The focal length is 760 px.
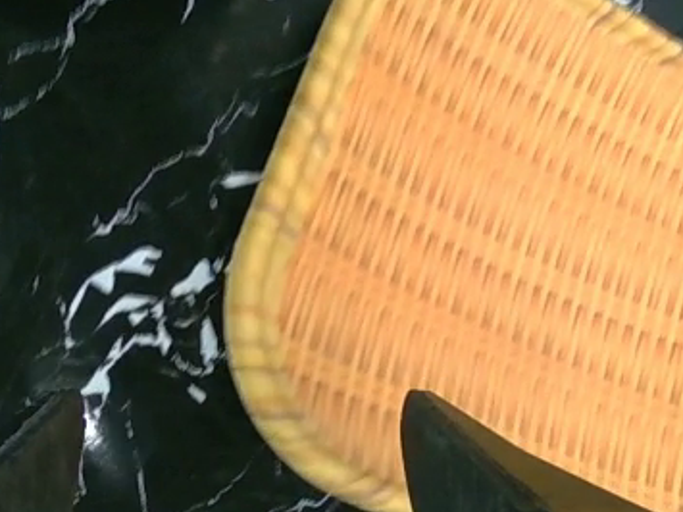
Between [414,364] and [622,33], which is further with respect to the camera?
[622,33]

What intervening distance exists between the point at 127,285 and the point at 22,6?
0.091 meters

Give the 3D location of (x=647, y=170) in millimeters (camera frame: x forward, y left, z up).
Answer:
(304, -115, 32)

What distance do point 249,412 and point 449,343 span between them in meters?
0.078

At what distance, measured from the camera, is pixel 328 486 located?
221mm

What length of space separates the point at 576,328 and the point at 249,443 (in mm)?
128

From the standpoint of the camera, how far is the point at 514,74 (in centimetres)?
28.4

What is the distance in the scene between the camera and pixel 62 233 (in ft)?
0.723

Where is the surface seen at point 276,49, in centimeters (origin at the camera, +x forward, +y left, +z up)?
(25.9, 2.3, 7.0)

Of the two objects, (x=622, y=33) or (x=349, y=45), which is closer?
(x=349, y=45)

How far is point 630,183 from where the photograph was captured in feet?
0.989

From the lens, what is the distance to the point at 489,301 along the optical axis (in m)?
0.272

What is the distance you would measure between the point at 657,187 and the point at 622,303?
1.87 inches

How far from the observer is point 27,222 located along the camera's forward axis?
8.52 inches

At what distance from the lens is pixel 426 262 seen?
0.261 m

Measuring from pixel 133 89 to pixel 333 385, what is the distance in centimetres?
11.2

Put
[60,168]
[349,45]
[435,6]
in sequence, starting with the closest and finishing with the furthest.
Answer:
[60,168] < [349,45] < [435,6]

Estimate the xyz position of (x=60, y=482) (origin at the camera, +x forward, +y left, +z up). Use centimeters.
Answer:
(12.6, 5.0, -4.0)

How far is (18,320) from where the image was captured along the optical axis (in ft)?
0.692

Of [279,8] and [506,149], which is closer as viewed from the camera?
[279,8]

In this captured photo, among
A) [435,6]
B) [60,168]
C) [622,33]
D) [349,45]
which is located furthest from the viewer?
[622,33]

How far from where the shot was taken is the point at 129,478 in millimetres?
218

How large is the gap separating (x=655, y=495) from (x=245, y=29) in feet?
0.710
